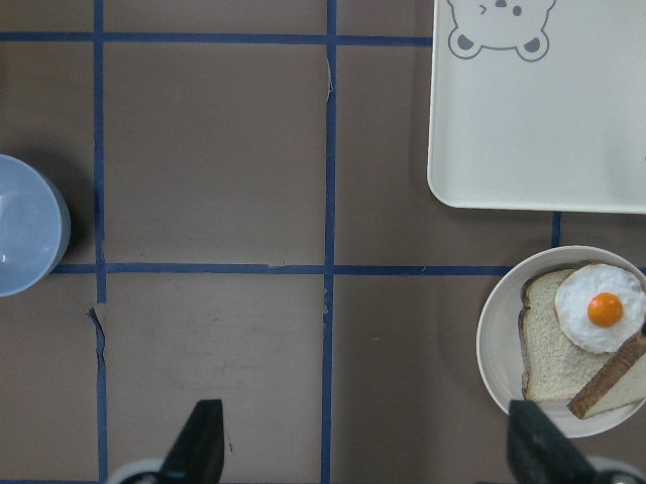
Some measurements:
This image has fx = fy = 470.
Input: distance left right from fingers to the bread at x=618, y=385 in centimetres?
Output: 27.5 cm to the right
Input: Would a 10 cm advance of the TCP along its approach vector fall short of the bread at x=618, y=385? Reply YES or NO.
Output: YES
Input: How deep is the plate at x=499, y=342 relative to the fingertips, in the gripper's pointing direction in centimetres?
Output: 32.7 cm
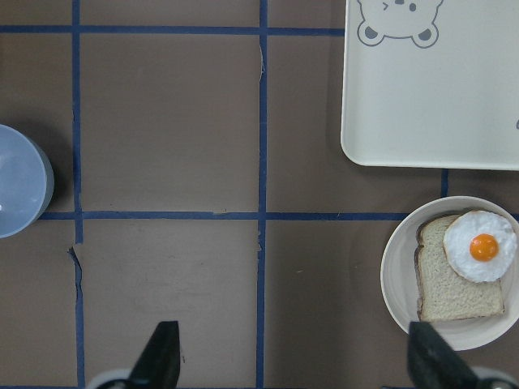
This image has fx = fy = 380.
Input: distance left right from fingers to the plate at x=465, y=334 in centimetres?
Output: 25.2 cm to the right
Input: Would a 60 cm advance of the TCP along its approach vector fall short of the fried egg at x=480, y=239? Reply YES or NO.
Output: NO
Input: How deep is the bread at x=449, y=297 relative to the fingertips, in the gripper's pointing direction in centimetres?
Output: 31.3 cm
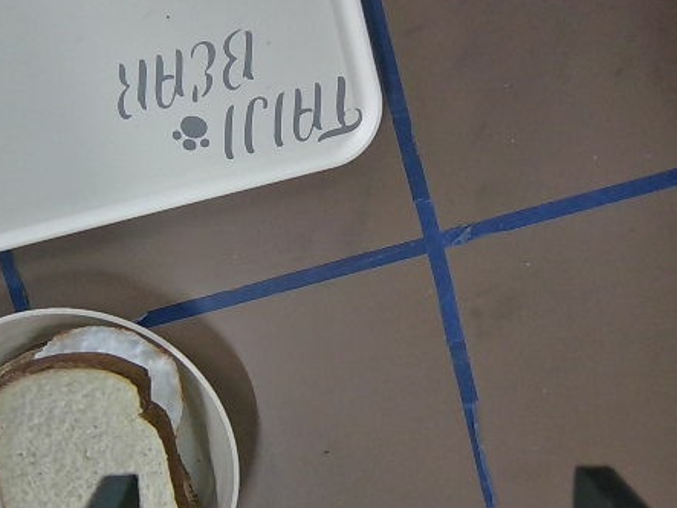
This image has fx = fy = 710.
Input: distance left right from fingers to the bread at x=74, y=420 in centimetres?
Output: 13.4 cm to the left
Input: Would a 50 cm advance of the TCP along its approach vector fall short of the bread at x=74, y=420? Reply YES or NO.
Output: NO
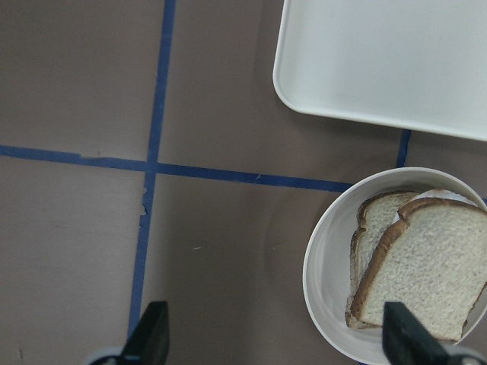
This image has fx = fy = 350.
Input: distance left right from fingers to the bread at x=427, y=265 in centimetres?
Output: 15.3 cm to the right
Input: Would a 34 cm advance of the TCP along its approach vector fall short of the bread at x=427, y=265? Reply YES or NO.
Output: NO
